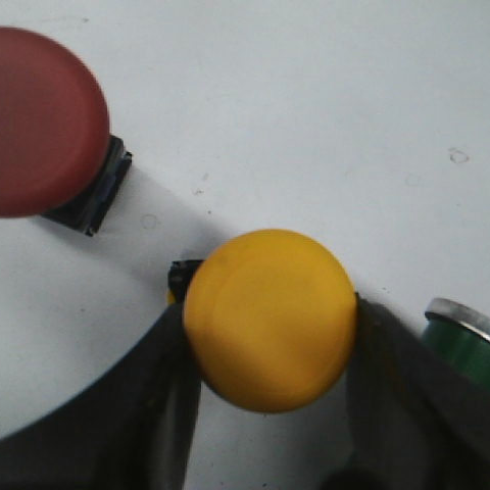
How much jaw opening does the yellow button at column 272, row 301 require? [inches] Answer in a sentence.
A gripper closing on the yellow button at column 272, row 301 needs an opening of about 1.5in.
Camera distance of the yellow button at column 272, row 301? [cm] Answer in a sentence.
The depth of the yellow button at column 272, row 301 is 10.6cm.
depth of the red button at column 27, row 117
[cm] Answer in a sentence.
The camera is separated from the red button at column 27, row 117 by 10.0cm.
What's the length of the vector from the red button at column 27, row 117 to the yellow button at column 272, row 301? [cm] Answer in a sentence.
The distance of the red button at column 27, row 117 from the yellow button at column 272, row 301 is about 6.2cm.
